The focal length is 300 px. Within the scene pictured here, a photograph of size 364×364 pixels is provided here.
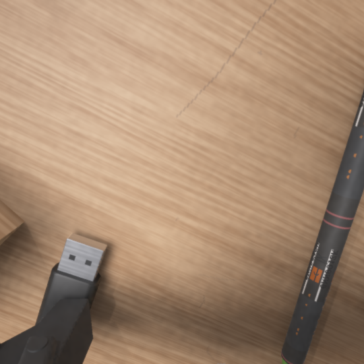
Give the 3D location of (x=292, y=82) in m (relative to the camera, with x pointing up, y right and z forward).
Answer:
(0.029, 0.032, 0.085)

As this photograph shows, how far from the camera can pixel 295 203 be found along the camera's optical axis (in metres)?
0.095

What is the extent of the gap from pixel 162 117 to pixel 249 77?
1.10 inches

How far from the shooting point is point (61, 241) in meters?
0.103

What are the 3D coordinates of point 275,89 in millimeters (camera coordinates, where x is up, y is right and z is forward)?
(27, 27, 86)

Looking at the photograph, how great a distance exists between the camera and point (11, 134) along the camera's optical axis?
94 mm

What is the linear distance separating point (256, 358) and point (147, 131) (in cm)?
9.4

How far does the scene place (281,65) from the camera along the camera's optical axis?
84 millimetres

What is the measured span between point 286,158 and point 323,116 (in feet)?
0.053

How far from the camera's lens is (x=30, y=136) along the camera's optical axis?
0.094 meters

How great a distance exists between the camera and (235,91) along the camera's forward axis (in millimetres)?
86

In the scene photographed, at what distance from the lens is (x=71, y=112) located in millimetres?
91

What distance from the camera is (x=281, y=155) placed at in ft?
0.298

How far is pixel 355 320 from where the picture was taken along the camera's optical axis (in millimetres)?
106

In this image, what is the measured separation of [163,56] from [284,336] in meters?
0.105

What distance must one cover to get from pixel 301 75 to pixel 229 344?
9.8 centimetres

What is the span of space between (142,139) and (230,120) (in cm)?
2.7

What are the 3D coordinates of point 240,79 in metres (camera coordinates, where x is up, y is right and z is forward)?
(0.030, 0.017, 0.085)
